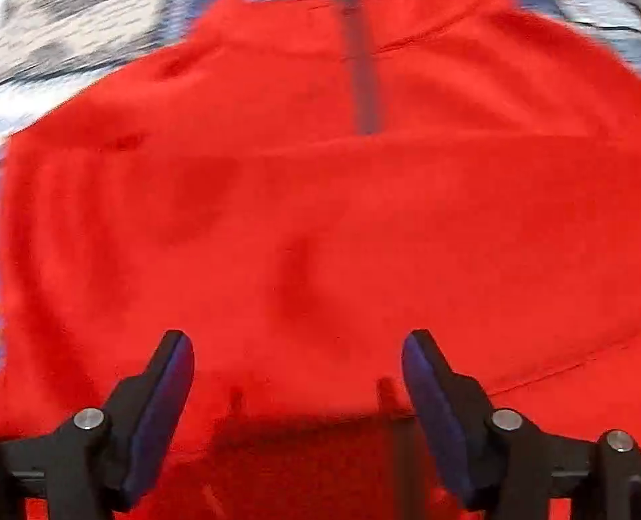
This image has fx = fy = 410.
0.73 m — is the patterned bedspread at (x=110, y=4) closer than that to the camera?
Yes
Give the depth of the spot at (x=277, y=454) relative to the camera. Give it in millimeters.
Approx. 171 mm
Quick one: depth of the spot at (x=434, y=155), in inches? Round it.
Approx. 8 in
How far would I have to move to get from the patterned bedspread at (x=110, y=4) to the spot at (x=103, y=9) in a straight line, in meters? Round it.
Approx. 0.01 m
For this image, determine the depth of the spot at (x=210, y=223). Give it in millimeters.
Approx. 223 mm
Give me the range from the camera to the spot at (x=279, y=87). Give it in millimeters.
Approx. 229 mm
